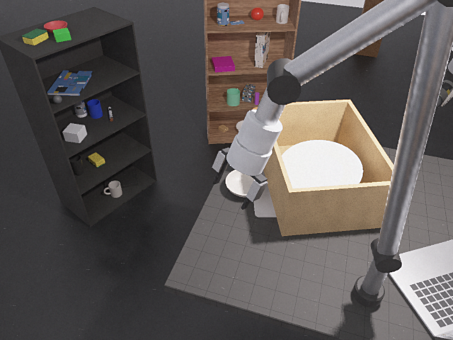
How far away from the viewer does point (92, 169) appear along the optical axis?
87.28 inches

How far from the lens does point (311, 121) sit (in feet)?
4.247

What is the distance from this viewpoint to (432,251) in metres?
1.013

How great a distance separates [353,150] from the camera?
1239 millimetres

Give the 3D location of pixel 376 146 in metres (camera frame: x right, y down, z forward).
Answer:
(0.422, -0.065, 1.088)

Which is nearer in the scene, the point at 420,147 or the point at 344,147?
the point at 420,147

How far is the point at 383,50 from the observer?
406.2 cm

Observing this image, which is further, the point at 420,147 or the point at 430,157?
the point at 430,157

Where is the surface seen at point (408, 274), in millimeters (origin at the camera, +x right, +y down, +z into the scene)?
(451, 259, 959)

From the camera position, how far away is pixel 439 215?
1.121 metres

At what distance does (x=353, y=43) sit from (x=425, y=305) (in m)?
0.678

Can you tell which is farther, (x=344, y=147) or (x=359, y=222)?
(x=344, y=147)

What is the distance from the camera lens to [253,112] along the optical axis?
2.131ft

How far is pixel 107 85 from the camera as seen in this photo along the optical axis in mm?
1909

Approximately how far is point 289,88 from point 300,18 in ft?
14.888

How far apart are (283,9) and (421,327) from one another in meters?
1.965

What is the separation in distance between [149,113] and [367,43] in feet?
9.010

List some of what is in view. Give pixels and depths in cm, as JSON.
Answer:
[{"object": "plate", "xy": [321, 164], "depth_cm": 118.0}]
